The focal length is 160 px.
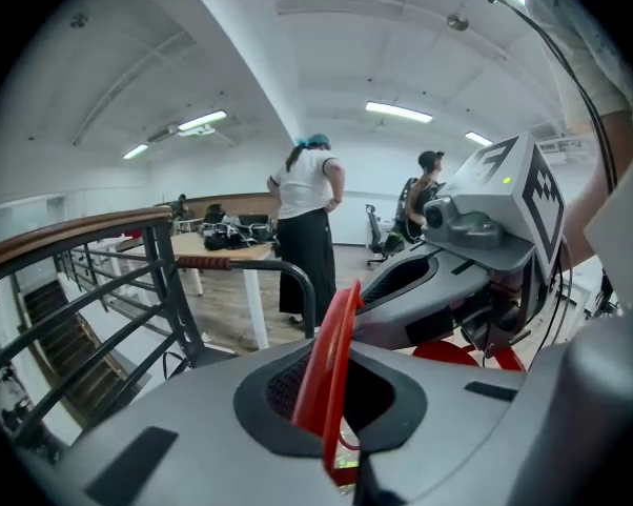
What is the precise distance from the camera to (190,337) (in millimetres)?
676

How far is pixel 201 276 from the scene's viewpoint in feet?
7.59

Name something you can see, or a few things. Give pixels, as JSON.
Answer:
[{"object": "red handle", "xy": [331, 353]}]

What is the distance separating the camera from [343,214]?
437.3 centimetres

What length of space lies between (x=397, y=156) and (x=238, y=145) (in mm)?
4488

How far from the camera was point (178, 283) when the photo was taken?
636 mm

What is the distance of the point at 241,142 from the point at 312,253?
472.6cm

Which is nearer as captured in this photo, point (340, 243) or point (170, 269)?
point (170, 269)

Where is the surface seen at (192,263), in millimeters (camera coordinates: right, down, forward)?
(-378, 30, 419)

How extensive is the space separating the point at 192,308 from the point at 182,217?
4.32 metres

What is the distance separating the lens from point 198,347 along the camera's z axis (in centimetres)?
46.1

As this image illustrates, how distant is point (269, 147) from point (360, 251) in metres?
3.78

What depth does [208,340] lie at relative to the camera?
108.9cm

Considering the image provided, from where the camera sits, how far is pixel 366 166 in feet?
12.76

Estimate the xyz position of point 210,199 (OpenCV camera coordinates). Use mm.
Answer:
(-3317, -1703, 4390)

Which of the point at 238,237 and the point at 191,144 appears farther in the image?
the point at 191,144

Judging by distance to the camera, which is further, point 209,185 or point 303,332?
point 209,185

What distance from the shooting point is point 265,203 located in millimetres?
4401
